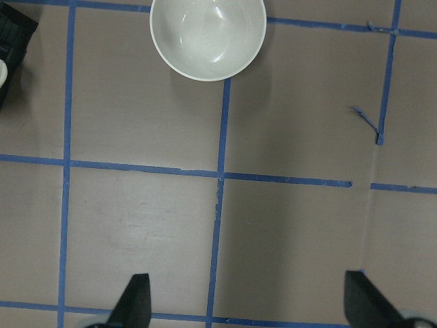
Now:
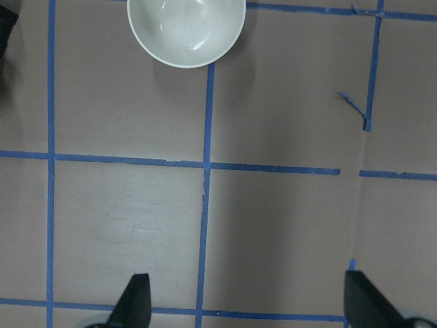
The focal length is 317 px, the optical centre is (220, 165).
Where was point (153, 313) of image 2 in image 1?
[161, 318]
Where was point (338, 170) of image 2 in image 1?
[350, 182]
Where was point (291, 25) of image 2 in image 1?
[307, 40]
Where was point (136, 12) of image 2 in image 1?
[157, 24]
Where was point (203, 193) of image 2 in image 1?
[217, 202]
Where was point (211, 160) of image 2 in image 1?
[225, 170]
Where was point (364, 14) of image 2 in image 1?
[379, 31]
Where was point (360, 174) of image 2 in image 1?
[372, 187]
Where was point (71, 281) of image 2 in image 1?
[83, 287]
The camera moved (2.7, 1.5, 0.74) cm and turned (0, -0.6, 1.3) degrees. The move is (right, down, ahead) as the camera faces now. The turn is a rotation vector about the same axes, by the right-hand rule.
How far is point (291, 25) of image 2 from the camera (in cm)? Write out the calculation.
Match in image 1: (307, 40)
Lens distortion: small
Corrected for the turn = (307, 40) rotated by (0, 0.6, -1.3) degrees = (308, 38)
Disparity in x = 308 - 291 = 17 px
Pixels from centre = 308 - 220 = 88 px
Depth = (focal length · move right - pixels from centre · move ahead) / disparity = (317 · 2.7 - 88 · 0.74) / 17 = (855.9 - 65.12) / 17 = 790.78 / 17 = 46.5 cm
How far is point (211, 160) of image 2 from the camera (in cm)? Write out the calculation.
Match in image 1: (225, 170)
Lens distortion: small
Corrected for the turn = (225, 170) rotated by (0, 0.6, -1.3) degrees = (228, 170)
Disparity in x = 228 - 211 = 17 px
Pixels from centre = 228 - 220 = 8 px
Depth = (focal length · move right - pixels from centre · move ahead) / disparity = (317 · 2.7 - 8 · 0.74) / 17 = (855.9 - 5.92) / 17 = 849.98 / 17 = 50.0 cm
